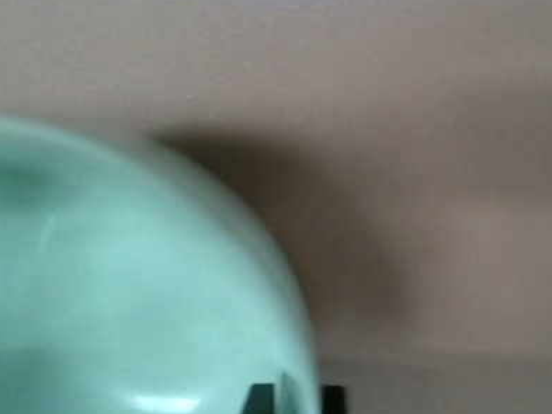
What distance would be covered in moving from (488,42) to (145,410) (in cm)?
15.1

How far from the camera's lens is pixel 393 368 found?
0.168m

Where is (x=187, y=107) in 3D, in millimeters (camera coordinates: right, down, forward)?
(-25, -29, 162)

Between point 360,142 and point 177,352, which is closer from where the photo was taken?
point 360,142

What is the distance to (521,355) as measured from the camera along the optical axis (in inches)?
6.00

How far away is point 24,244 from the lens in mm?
173

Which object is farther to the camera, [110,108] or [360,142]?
[110,108]

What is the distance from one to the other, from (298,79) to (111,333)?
0.330ft

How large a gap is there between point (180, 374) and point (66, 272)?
4.8 centimetres

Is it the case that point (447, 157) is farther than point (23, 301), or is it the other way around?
point (23, 301)

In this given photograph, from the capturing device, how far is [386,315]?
0.533ft

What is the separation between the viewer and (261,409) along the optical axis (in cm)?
14.2

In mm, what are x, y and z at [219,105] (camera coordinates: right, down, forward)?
(-16, -29, 159)

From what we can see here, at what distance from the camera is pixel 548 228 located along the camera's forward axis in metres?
0.139

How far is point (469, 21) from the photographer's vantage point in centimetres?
13.0

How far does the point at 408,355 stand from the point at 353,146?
0.068 metres

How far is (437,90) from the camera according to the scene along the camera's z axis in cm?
13.8

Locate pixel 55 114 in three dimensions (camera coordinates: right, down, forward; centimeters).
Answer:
(-6.8, -2.9, 17.7)

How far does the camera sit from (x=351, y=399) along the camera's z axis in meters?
0.176

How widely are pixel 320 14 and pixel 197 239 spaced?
0.072 metres

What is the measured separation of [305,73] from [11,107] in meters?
0.097
